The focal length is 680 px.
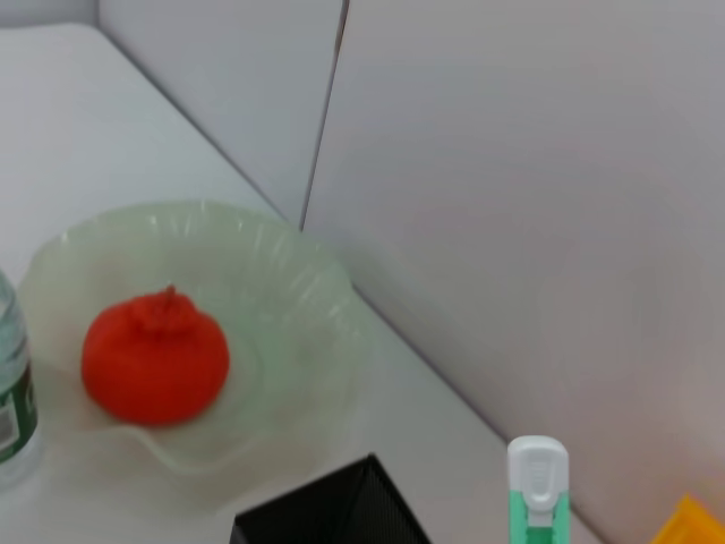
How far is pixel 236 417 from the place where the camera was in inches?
17.43

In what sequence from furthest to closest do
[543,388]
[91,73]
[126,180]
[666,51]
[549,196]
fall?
[91,73]
[126,180]
[543,388]
[549,196]
[666,51]

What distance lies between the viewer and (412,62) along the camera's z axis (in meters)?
0.431

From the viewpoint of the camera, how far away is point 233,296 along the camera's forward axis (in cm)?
50.1

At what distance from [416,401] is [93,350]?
0.218m

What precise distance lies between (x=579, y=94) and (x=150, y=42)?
1.631 feet

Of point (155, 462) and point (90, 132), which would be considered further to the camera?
point (90, 132)

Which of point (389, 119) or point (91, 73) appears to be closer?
point (389, 119)

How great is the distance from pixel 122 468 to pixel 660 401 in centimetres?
30.8

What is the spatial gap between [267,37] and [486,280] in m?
0.263

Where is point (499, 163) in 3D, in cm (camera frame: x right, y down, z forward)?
(7.6, -6.5, 40.5)

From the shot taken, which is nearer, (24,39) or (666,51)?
(666,51)

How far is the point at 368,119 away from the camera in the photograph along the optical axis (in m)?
0.480

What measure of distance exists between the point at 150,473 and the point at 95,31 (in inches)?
21.74

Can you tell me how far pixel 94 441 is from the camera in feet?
1.350

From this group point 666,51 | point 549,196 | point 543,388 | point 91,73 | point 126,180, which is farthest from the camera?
point 91,73

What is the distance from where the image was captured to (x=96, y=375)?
15.88 inches

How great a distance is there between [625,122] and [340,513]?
0.237 m

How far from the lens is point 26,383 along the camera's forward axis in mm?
347

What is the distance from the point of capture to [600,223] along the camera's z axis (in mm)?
367

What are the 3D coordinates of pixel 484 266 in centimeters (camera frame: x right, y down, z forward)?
(7.4, -0.5, 44.2)

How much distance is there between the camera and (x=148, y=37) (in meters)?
0.695

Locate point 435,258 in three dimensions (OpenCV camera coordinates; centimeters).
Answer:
(4.5, -1.0, 47.5)
